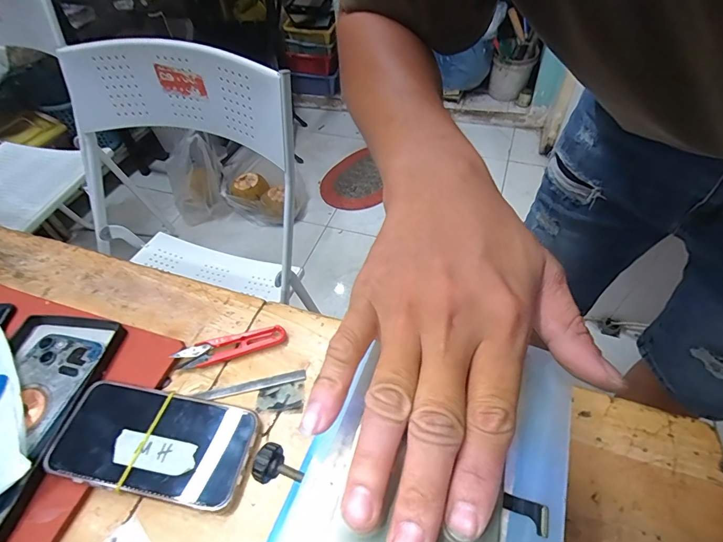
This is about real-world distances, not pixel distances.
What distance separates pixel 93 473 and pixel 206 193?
1.23m

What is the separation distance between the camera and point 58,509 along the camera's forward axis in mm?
285

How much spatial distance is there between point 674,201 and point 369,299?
0.45m

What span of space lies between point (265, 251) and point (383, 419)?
125.3 centimetres

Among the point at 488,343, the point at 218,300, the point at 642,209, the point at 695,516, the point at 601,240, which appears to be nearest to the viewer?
the point at 488,343

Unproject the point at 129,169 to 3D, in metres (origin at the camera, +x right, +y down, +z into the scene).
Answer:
(-0.884, -0.386, 1.510)

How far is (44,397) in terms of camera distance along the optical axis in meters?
0.33

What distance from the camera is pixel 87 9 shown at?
1.08 meters

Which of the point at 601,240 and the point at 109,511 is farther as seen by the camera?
the point at 601,240

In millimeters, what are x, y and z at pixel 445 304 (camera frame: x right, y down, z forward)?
(37, 15, 175)

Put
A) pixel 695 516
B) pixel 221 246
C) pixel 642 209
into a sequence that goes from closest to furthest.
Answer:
pixel 695 516, pixel 642 209, pixel 221 246

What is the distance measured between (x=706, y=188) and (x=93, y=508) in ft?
2.10

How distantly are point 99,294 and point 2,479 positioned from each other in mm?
187

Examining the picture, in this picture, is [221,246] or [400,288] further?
[221,246]

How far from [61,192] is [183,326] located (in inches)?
31.16

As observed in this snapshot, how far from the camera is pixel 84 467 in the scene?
293mm

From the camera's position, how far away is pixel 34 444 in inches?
11.96

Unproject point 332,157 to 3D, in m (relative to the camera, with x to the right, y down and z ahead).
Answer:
(-0.126, -0.500, 1.748)

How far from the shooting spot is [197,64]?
1.914 feet

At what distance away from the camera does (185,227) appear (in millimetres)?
1444

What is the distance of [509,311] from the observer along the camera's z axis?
0.17 m

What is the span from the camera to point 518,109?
66.75 inches

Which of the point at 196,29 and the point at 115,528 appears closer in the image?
the point at 115,528
